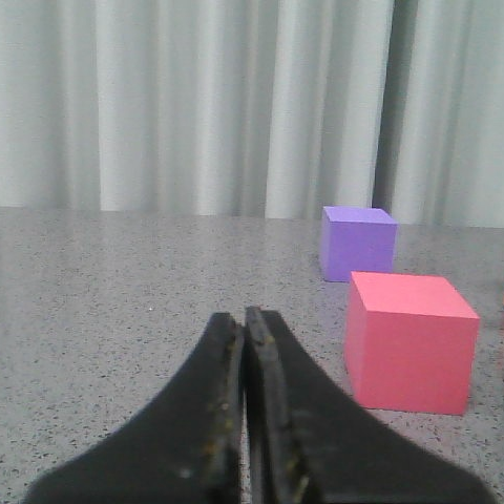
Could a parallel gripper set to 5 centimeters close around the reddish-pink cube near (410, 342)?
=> no
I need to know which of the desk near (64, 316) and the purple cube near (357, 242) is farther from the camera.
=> purple cube
